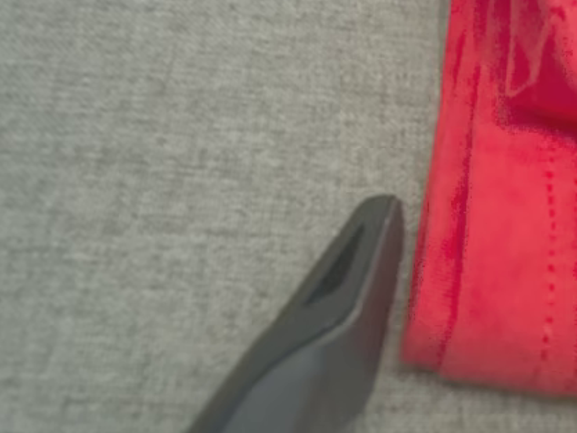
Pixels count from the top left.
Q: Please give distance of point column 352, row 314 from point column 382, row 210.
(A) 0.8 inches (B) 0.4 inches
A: A
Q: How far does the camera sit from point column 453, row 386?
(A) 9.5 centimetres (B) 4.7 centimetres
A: A
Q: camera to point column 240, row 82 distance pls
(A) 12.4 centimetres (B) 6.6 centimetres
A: A
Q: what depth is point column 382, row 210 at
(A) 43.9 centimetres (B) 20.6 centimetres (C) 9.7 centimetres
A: C
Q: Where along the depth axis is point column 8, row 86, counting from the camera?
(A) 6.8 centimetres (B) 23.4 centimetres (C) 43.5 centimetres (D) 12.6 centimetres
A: D
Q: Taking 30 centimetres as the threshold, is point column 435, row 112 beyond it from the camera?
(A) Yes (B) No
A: B
